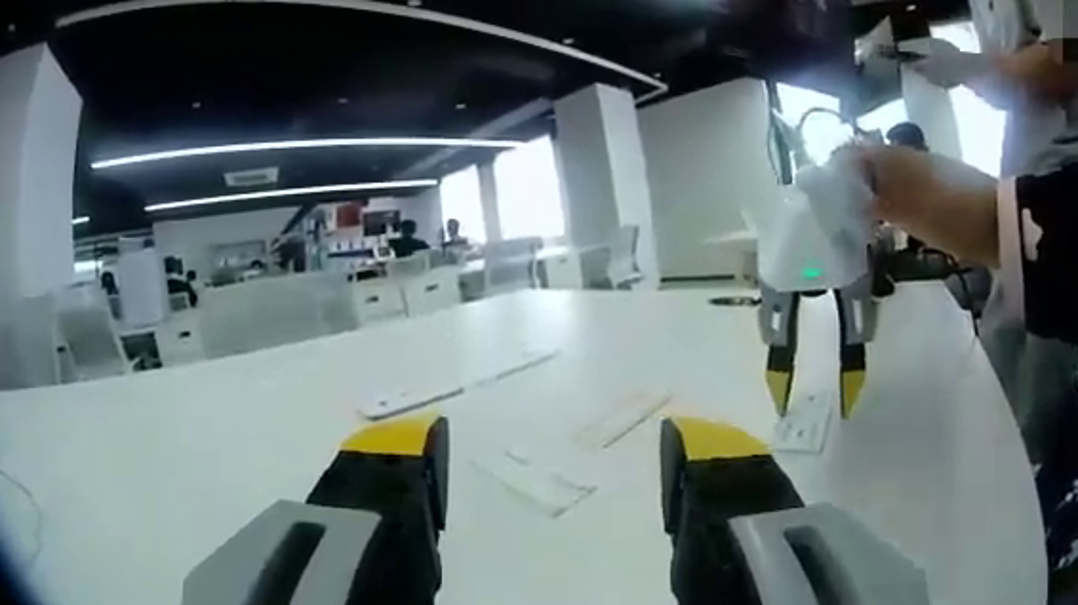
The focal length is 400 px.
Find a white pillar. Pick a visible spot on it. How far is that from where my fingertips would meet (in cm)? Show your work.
Where the fingertips would meet: pixel (539, 408), depth ≈ 12.4 cm
White pillar: pixel (602, 168), depth ≈ 405.8 cm
Forward = object depth - fingertip depth = 405.8 - 12.4 = 393.4 cm
Right of the fingertips ≈ 56.8 cm
Down from the fingertips ≈ -92.7 cm
Total distance = √(forward² + right² + down²) = √(393.4² + 56.8² + (-92.7)²) = 408.1 cm
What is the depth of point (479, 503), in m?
0.246
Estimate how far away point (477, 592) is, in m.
0.157
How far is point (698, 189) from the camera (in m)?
4.555
